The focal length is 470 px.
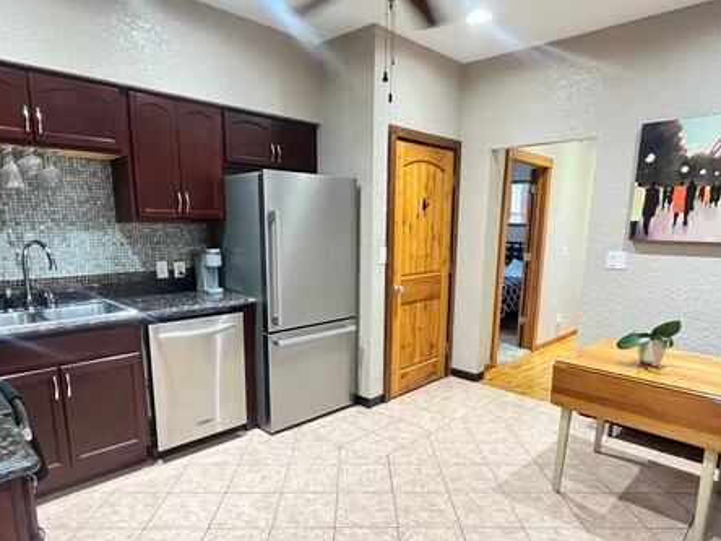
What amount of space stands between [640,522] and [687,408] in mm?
664

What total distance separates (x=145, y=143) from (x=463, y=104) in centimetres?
253

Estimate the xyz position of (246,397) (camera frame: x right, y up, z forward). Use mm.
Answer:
(-742, -829, 2997)

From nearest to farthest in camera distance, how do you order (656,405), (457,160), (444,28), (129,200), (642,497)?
(656,405) → (642,497) → (129,200) → (444,28) → (457,160)

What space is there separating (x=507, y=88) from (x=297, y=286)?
2268mm

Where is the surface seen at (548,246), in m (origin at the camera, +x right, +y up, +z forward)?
(1.97, 0.23, 5.04)

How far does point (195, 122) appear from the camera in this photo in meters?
3.01

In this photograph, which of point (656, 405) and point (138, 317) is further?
point (138, 317)

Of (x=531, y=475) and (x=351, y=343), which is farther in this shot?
(x=351, y=343)

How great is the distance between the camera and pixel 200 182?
302 cm

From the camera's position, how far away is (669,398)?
195cm

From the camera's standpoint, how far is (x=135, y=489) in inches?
93.1

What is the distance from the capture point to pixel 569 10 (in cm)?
307

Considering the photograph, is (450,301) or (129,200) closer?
(129,200)

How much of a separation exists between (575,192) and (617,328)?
103 inches

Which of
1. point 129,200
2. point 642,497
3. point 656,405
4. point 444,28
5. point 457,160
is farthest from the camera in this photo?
point 457,160

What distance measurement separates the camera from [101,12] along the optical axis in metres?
2.63

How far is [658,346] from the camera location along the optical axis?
2181 millimetres

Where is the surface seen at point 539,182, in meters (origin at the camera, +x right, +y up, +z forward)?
(1.80, 0.85, 4.88)

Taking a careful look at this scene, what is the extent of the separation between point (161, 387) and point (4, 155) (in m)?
1.45

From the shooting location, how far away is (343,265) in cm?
335

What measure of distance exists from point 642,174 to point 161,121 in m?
2.99

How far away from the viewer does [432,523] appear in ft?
6.94
